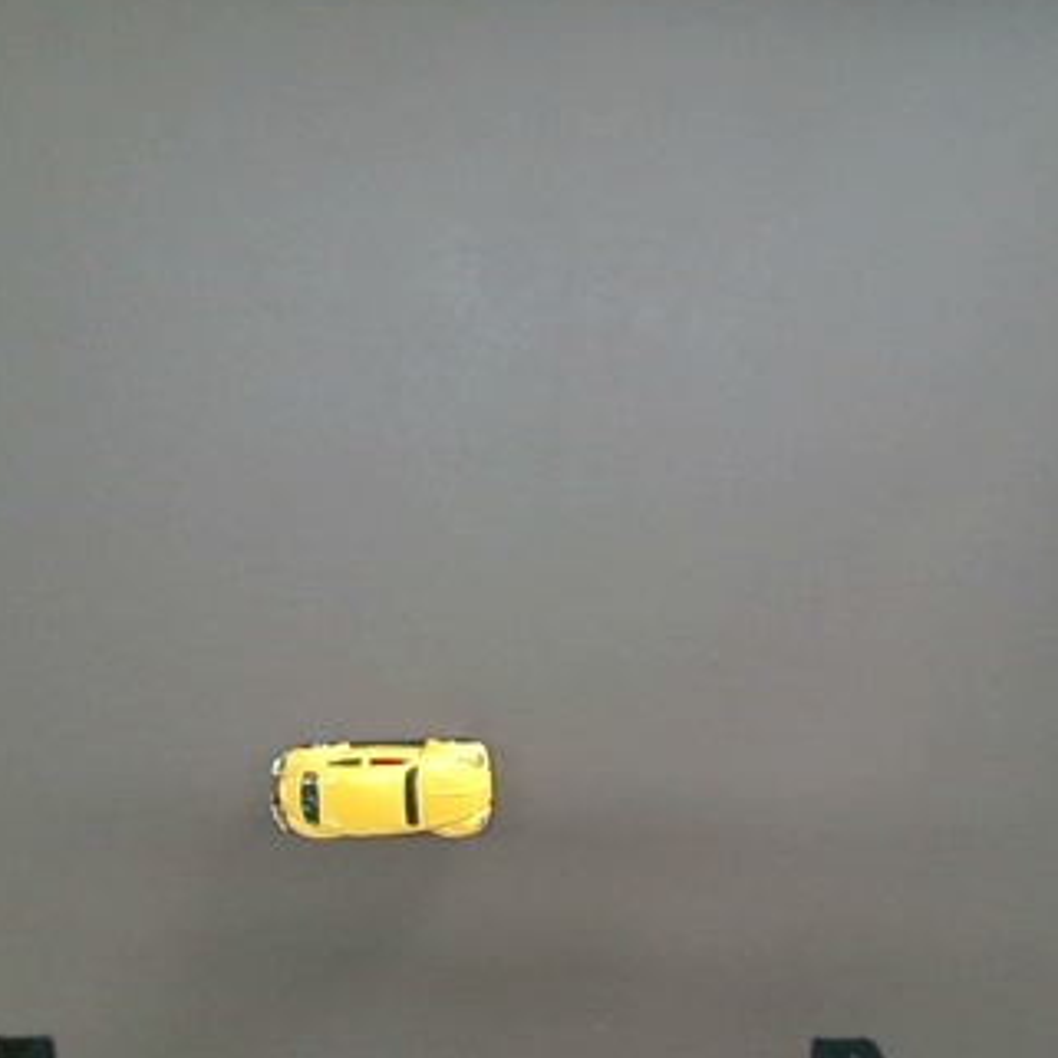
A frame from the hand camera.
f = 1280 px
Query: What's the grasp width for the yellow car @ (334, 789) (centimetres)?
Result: 4.5 centimetres
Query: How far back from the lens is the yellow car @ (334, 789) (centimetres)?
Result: 62.1 centimetres
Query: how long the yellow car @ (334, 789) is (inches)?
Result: 4.2 inches
